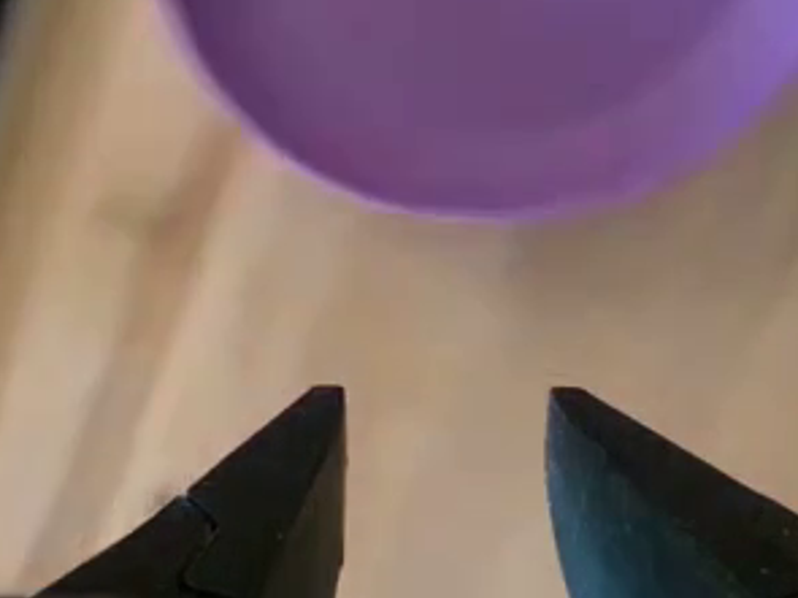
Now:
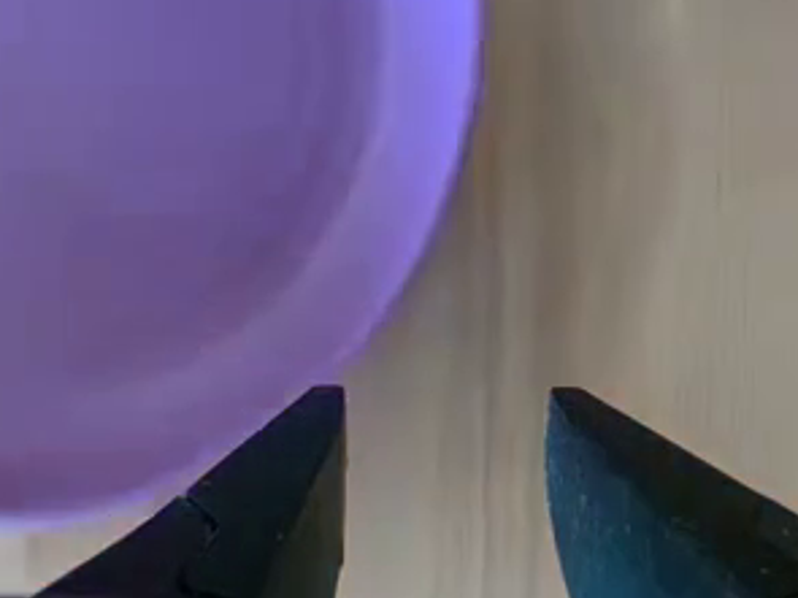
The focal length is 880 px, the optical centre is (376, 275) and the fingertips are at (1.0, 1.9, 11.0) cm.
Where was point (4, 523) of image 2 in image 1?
[352, 194]
